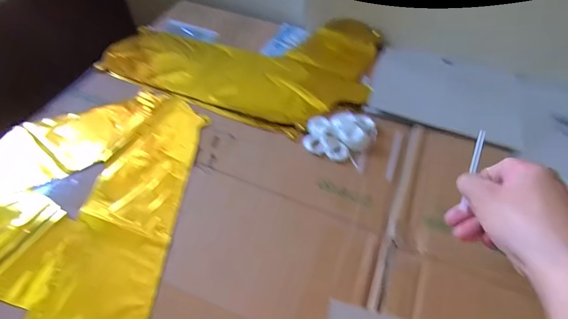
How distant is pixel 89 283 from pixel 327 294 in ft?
0.776

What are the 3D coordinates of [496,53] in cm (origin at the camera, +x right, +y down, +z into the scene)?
(33.0, -16.4, 51.5)

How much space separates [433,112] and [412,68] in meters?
0.083

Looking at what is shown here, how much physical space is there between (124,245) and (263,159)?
17.9 cm

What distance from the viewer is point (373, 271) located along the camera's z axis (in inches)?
12.96

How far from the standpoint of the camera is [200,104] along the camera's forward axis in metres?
0.467

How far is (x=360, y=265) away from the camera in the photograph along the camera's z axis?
0.331m

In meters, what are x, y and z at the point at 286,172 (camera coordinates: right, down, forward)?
(0.003, 0.015, 0.396)

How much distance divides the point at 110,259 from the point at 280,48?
400 millimetres

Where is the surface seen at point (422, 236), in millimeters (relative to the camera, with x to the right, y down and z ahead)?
(147, 82, 351)

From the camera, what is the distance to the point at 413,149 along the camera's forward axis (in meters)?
0.422

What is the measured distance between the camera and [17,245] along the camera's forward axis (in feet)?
1.134

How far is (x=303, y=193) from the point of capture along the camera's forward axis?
0.380 metres

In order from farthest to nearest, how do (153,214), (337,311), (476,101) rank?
1. (476,101)
2. (153,214)
3. (337,311)

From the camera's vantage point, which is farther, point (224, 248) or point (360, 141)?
point (360, 141)

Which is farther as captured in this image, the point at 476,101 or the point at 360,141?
the point at 476,101

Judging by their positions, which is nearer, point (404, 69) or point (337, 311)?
point (337, 311)

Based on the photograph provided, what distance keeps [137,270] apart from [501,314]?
0.353 m

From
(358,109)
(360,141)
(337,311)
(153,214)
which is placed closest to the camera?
(337,311)

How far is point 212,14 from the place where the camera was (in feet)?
1.896

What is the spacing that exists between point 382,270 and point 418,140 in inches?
7.33

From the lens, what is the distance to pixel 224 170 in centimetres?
39.6

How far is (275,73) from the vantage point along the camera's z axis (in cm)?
50.3
